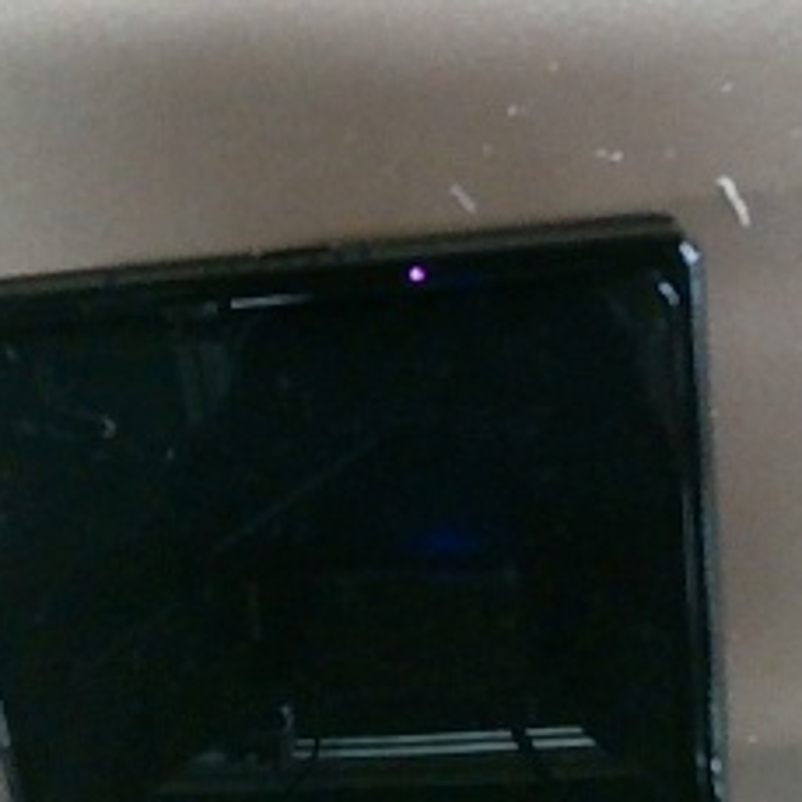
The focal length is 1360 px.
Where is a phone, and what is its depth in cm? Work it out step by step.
Pixel: (330, 534)
Endpoints: (2, 746), (719, 711)
Size in the image = √((719 − 2)² + (746 − 711)²) = 718 px
Physical size ≈ 7.0 cm
Depth = focal length × physical size ÷ size in the image = 1360 × 7.0 ÷ 718 = 13.3 cm
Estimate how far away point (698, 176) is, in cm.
14.7
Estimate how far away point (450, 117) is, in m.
0.146
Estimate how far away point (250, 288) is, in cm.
11.8
